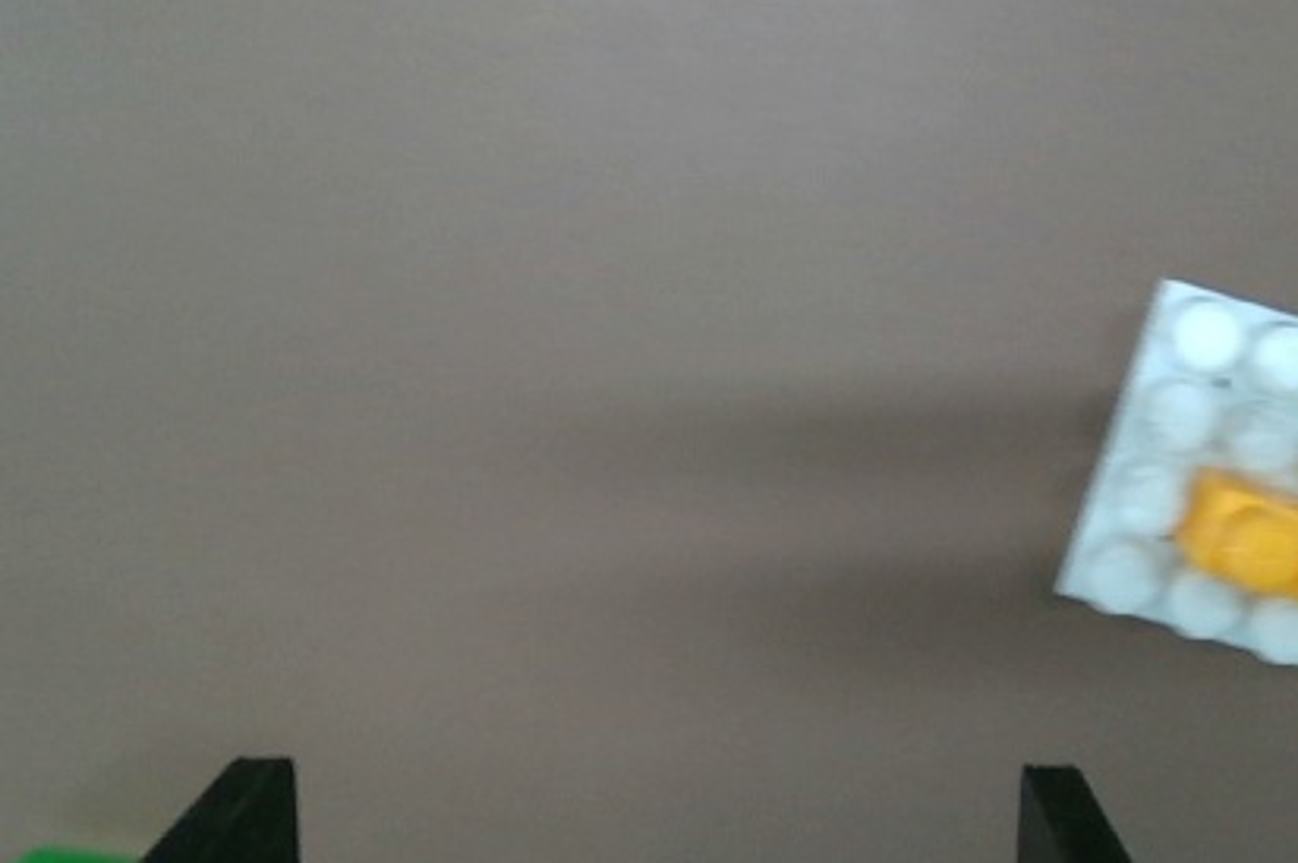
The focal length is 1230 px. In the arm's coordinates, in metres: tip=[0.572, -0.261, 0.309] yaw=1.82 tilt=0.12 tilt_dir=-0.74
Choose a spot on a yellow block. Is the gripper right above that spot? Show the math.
Yellow block: pixel (1258, 537)
Where the gripper would land: (793, 365)
Offset right in the image ≈ 0.162 m
Offset up in the image ≈ -0.053 m
Image right, in the arm's axes = (cos(yaw), sin(yaw)) = (cos(1.82), sin(1.82)) = (-0.247, 0.969)
Image up, in the arm's axes = (-sin(yaw), cos(yaw)) = (-0.969, -0.247)
Move = offset right * image right + offset up * image up = 0.162 * (-0.247, 0.969) + (-0.053) * (-0.969, -0.247) = (0.011, 0.170) m
Target = tip + move = (0.572, -0.261) + (0.011, 0.170) = (0.583, -0.091) m
Distance to move = sqrt(0.011^2 + 0.170^2) = 0.170 m
Lined up (within 0.02 m)? 0.170 >= 0.02, so no
